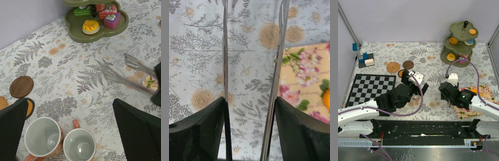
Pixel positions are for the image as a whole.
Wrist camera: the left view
Give me the depth of pixel (51, 101). Reply in plain English.
Seen from the camera, pixel (51, 101) lies at a depth of 453 mm.
Can you tell me which is farther away, pixel (87, 113) or pixel (151, 54)? Reply in plain English.
Seen from the camera, of pixel (87, 113) and pixel (151, 54) the further one is pixel (151, 54).
From the camera's point of view, which is nearer: pixel (70, 125) or pixel (85, 10)? Reply in plain English.
Of pixel (70, 125) and pixel (85, 10), the camera is closer to pixel (70, 125).
